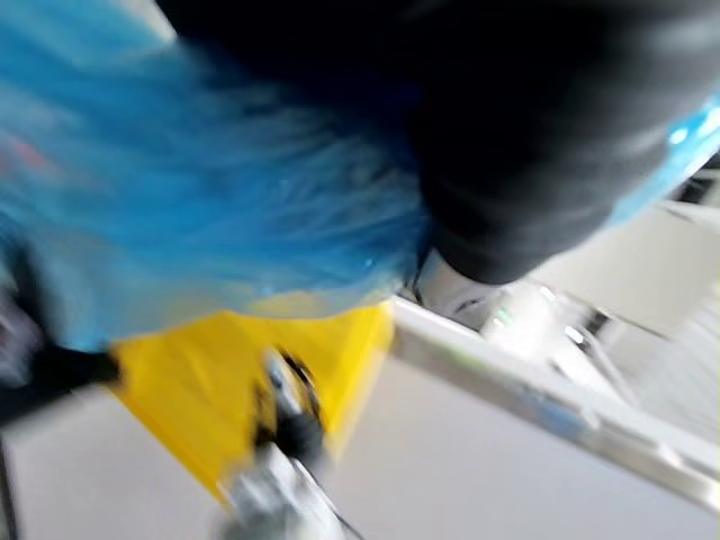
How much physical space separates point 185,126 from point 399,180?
0.166 ft

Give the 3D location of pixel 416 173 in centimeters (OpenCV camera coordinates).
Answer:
(1.0, -2.3, 7.2)

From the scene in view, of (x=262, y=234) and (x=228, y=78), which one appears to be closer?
(x=228, y=78)

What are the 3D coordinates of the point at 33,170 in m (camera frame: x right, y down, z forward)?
(-0.092, -0.030, 0.092)

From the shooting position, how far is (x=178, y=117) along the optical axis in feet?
0.253

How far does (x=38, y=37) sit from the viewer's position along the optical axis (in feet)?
0.228

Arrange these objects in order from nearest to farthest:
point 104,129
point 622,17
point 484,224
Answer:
point 622,17, point 484,224, point 104,129

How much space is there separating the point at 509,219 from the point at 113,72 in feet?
0.290

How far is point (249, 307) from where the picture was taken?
11.9cm

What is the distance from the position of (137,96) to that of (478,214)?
78 mm

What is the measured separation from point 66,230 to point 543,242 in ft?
0.440

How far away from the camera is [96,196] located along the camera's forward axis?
0.095 metres

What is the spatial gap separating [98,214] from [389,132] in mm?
90

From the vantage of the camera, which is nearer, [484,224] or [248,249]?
[484,224]

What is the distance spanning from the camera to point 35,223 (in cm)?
10.5

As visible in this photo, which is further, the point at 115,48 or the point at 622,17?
the point at 115,48

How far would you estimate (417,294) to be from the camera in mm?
96

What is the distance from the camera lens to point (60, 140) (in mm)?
86

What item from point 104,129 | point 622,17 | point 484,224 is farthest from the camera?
point 104,129

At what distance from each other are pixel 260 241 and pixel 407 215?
0.139ft

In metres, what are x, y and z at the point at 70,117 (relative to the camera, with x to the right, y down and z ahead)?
(-0.073, -0.039, 0.082)

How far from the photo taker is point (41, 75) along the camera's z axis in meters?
0.075

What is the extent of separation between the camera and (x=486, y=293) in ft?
0.272
